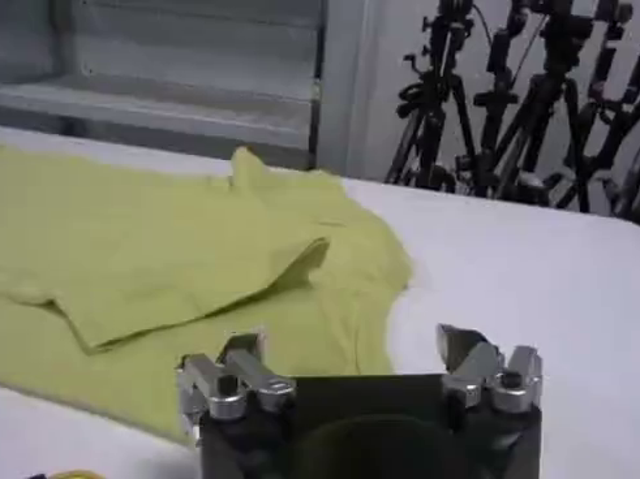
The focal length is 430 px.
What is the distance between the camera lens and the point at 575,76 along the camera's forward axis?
1216 millimetres

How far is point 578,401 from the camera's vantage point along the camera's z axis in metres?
0.238

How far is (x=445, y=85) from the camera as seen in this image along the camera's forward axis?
90.5cm

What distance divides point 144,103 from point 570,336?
44.29 inches

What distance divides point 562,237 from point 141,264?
1.325ft

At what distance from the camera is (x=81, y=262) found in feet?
1.083

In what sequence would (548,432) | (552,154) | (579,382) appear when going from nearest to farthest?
(548,432), (579,382), (552,154)

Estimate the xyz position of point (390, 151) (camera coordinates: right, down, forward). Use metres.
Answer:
(0.235, -0.291, 1.431)

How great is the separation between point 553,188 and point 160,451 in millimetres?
1199

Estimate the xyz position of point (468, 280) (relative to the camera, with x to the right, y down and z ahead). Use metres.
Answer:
(0.123, 0.034, 0.350)

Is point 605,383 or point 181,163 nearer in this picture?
point 605,383

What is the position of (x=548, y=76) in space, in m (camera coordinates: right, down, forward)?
(0.535, -0.383, 0.983)

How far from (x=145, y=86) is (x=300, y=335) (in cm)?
125.0

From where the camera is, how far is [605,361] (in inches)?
10.62

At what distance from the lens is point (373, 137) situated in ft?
4.675

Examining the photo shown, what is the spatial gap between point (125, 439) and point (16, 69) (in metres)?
1.431

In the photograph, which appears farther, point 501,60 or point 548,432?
point 501,60

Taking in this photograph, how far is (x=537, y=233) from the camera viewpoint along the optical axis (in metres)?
0.444

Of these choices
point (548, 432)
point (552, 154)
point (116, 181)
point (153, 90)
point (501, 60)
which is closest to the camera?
point (548, 432)

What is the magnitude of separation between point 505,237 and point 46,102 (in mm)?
1138

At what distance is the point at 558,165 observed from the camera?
3.747 ft

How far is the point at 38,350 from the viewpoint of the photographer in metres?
0.244

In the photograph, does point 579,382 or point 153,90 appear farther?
point 153,90
